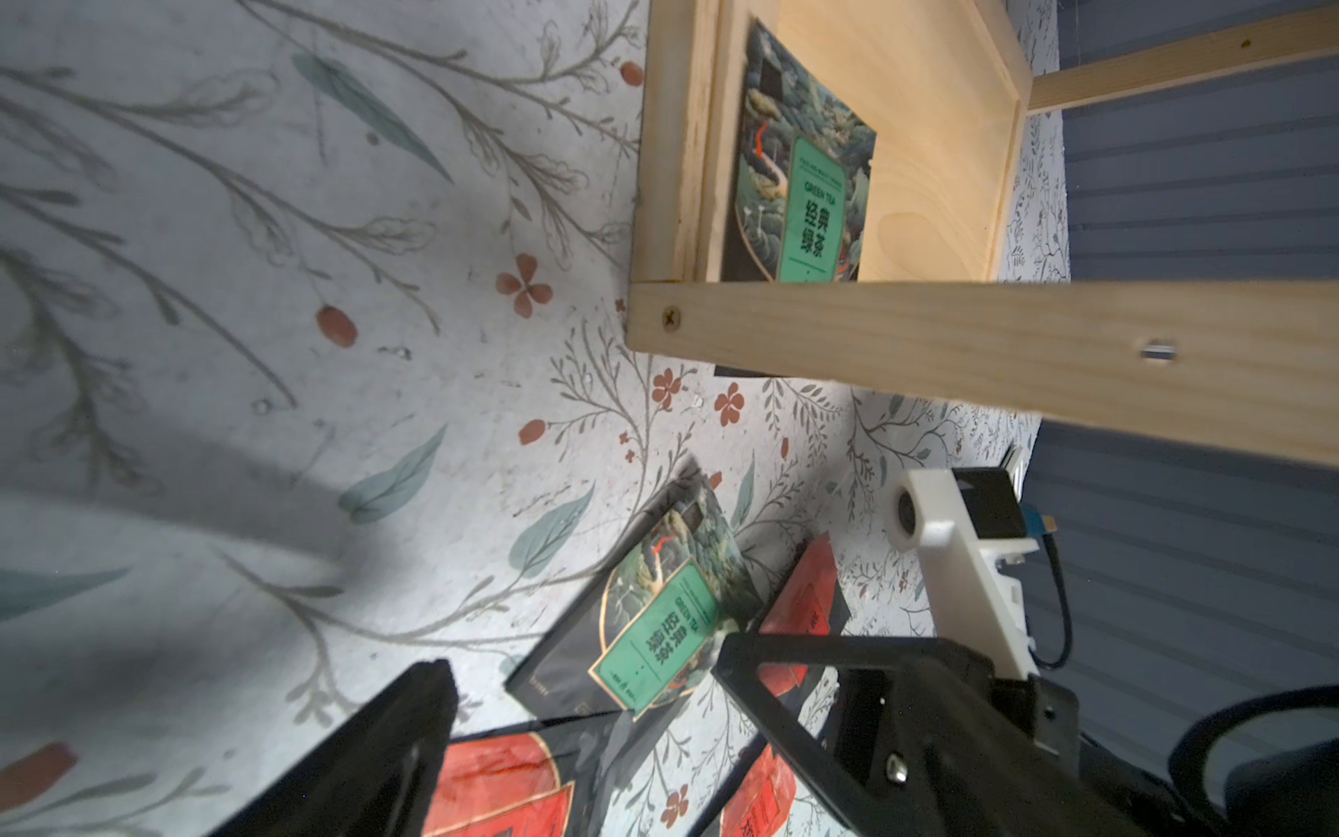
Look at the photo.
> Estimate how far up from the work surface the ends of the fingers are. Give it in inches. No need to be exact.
2 inches
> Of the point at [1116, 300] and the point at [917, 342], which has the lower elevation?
The point at [917, 342]
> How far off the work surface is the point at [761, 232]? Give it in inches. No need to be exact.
1 inch
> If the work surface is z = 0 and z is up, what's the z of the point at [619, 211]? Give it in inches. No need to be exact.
0 inches
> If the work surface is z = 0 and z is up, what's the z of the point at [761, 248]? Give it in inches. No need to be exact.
1 inch
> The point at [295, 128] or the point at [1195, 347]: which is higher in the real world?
The point at [1195, 347]
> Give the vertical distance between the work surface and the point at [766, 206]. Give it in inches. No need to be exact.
1 inch
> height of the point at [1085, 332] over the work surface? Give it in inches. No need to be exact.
4 inches
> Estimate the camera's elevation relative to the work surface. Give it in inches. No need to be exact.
5 inches
